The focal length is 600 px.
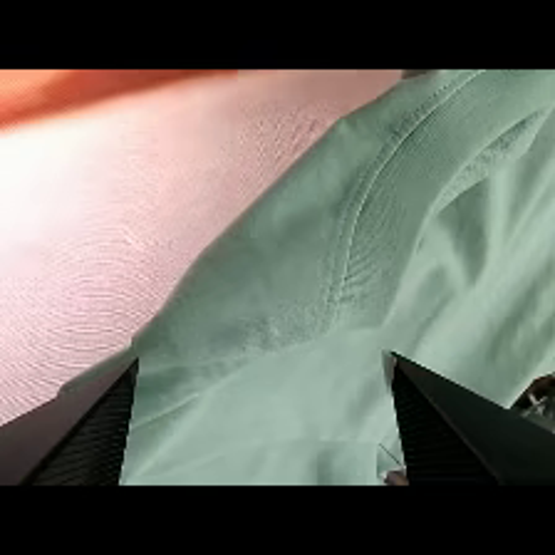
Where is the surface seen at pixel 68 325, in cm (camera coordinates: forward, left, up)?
(20.6, 6.6, -1.3)

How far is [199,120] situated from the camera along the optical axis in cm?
19.8

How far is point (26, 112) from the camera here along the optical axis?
16.6 centimetres

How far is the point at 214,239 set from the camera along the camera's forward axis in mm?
224

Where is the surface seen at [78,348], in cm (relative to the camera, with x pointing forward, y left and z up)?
(21.2, 6.4, -2.2)

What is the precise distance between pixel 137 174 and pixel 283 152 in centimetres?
5.8

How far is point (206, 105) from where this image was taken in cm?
19.7

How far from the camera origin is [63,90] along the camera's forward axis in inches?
6.61

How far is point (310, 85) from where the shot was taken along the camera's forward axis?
0.215 metres

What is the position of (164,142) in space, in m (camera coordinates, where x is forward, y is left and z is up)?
(0.195, 0.031, 0.047)

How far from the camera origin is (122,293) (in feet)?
0.697

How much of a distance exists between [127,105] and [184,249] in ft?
0.187

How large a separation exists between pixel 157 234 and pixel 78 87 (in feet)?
0.187

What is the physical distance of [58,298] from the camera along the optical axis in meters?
0.200

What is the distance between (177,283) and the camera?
224mm

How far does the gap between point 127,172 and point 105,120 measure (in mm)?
19

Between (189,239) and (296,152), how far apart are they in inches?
2.06

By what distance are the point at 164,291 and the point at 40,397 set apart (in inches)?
2.29
